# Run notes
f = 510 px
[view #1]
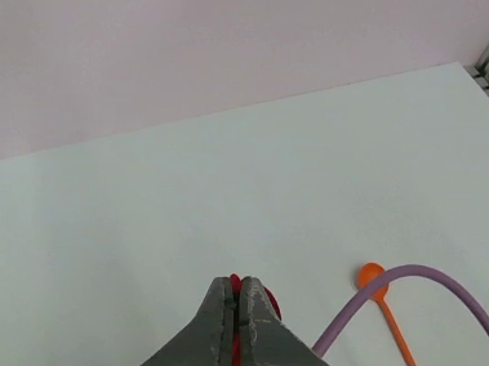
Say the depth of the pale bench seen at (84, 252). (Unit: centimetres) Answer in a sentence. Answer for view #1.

The pale bench seen at (84, 252) sits about 58.5 cm away.

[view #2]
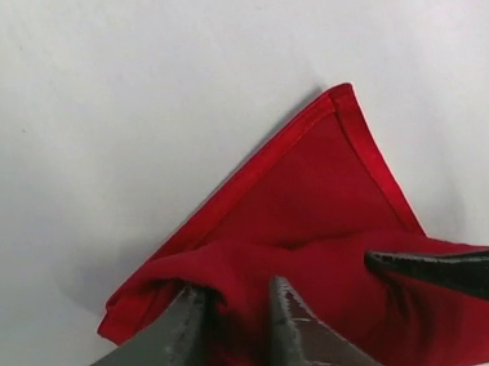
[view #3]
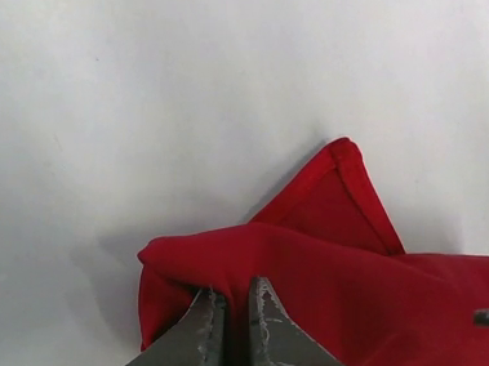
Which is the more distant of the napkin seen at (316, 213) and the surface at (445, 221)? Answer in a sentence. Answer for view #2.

The surface at (445, 221) is the farther one.

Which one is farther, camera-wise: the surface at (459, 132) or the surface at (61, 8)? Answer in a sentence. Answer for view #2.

The surface at (459, 132) is the farther one.

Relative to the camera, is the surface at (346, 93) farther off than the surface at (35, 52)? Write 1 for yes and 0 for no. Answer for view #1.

1

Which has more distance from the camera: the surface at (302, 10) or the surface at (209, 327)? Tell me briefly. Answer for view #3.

Farther: the surface at (302, 10)

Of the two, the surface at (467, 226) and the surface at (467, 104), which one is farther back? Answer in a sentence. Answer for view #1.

The surface at (467, 104) is more distant.

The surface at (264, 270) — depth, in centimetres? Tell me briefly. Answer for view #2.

Close to 16.8 cm.

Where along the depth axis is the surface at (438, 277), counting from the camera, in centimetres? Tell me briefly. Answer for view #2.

Depth: 16.8 cm.

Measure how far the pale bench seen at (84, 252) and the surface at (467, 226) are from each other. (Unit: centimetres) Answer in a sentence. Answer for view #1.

They're about 50.6 cm apart.

